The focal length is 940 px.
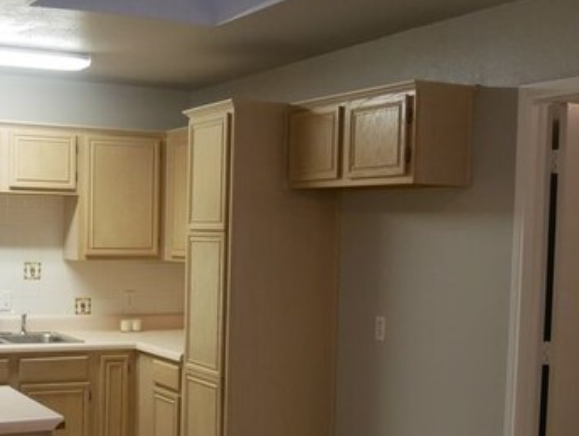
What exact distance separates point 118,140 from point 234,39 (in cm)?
138

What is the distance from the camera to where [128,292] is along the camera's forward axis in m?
5.99

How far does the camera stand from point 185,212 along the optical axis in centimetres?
521

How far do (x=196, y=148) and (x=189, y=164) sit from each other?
105 mm

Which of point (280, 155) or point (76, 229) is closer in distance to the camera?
point (280, 155)

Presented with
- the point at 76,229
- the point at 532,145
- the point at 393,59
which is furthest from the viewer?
the point at 76,229

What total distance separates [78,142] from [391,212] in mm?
2071

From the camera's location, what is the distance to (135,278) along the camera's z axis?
6022 millimetres

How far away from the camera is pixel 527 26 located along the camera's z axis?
3.79m

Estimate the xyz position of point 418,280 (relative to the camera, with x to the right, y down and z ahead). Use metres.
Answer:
(0.55, 0.28, 4.21)

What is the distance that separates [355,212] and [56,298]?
7.08 feet

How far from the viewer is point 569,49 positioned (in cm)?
362

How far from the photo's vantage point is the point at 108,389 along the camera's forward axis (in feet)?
17.0

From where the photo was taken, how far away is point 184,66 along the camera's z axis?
5.26 m

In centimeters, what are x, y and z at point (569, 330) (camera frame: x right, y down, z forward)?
(106, 44, 378)

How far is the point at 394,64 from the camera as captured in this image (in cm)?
444

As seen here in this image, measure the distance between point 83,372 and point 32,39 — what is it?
1830 millimetres

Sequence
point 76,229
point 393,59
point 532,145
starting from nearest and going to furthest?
point 532,145 → point 393,59 → point 76,229

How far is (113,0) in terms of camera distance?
3945 millimetres

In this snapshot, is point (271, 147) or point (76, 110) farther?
point (76, 110)

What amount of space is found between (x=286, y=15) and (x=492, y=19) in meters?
0.81

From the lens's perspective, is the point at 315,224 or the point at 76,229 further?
the point at 76,229

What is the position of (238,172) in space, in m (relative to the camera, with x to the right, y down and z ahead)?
(-0.24, -0.21, 4.42)
